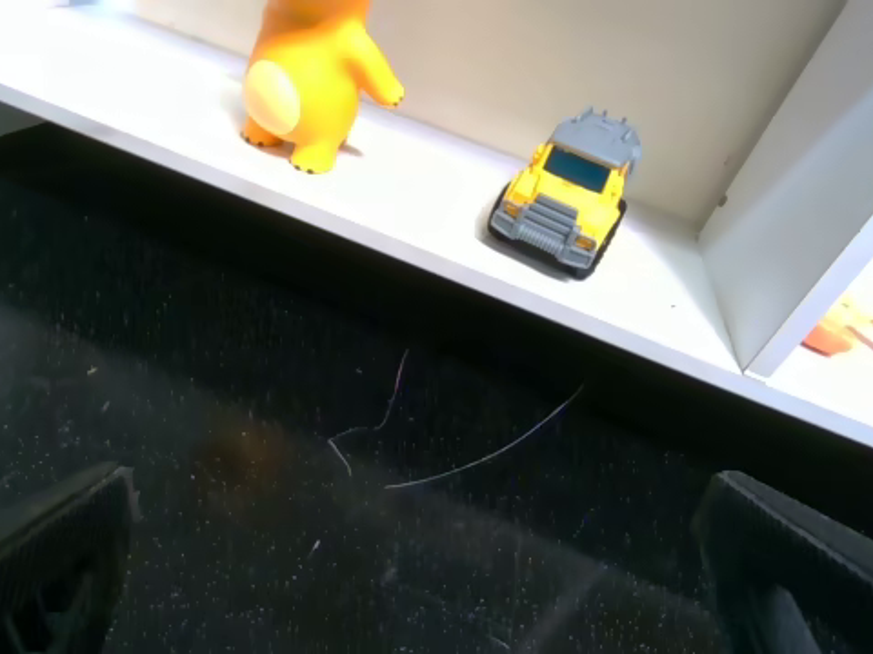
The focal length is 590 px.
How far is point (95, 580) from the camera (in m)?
0.088
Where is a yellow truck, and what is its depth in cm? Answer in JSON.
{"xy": [559, 211], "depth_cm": 29.1}
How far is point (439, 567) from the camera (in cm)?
26.5
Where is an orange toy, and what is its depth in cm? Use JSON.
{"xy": [315, 62], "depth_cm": 30.4}
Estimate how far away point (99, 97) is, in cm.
35.3
